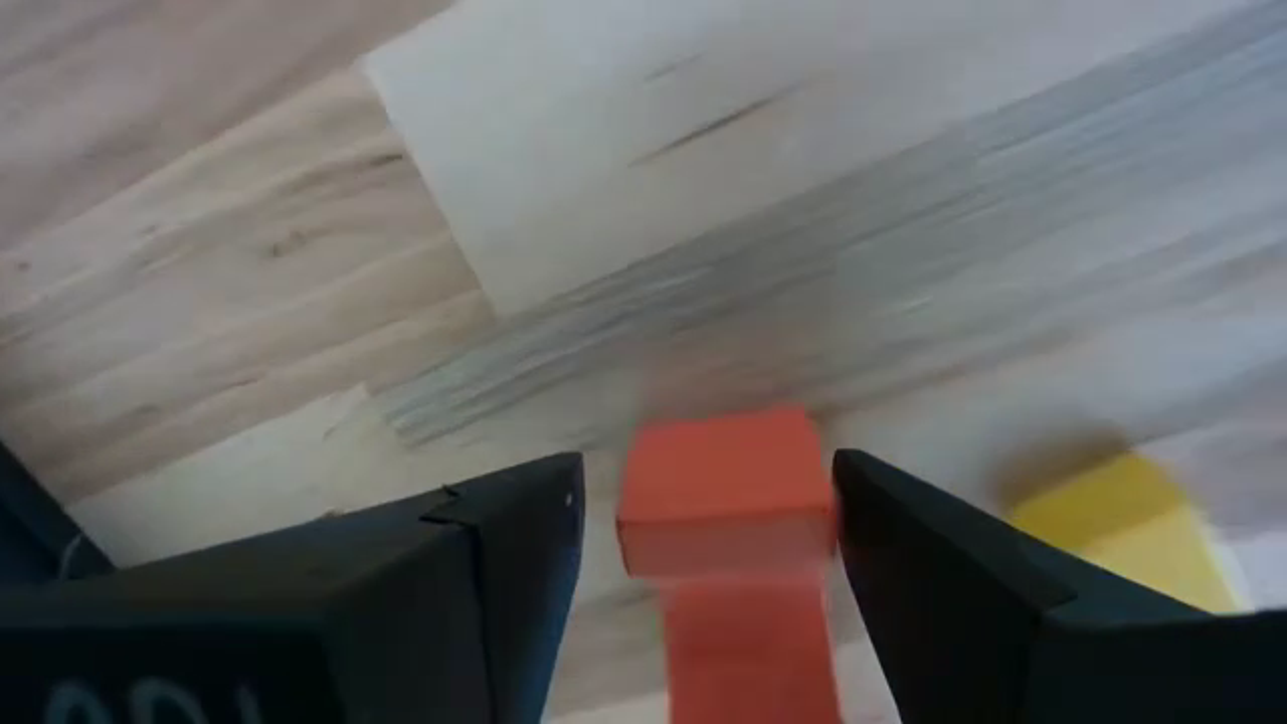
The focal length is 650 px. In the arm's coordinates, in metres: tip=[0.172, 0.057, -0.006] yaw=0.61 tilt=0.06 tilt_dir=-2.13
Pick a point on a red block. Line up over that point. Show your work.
Red block: pixel (726, 527)
Where the gripper would land: (710, 482)
Error right in the picture ≈ 0.001 m
Error up in the picture ≈ 0.005 m (measured in the arm's xy plane; from this camera angle, the point appears below the landing spot)
Picture right, in the arm's axes = (cos(yaw), sin(yaw)) = (cos(0.61), sin(0.61)) = (0.820, 0.573)
Picture up, in the arm's axes = (-sin(yaw), cos(yaw)) = (-0.573, 0.820)
Move = error right × picture right + error up × picture up = 0.001 × (0.820, 0.573) + 0.005 × (-0.573, 0.820) = (-0.002, 0.005) m
Goal = tip + move = (0.172, 0.057) + (-0.002, 0.005) = (0.170, 0.062) m
Distance to move = √((-0.002)² + 0.005²) = 0.005 m
Lined up already (within 0.02 m)? 0.005 < 0.02, so yes
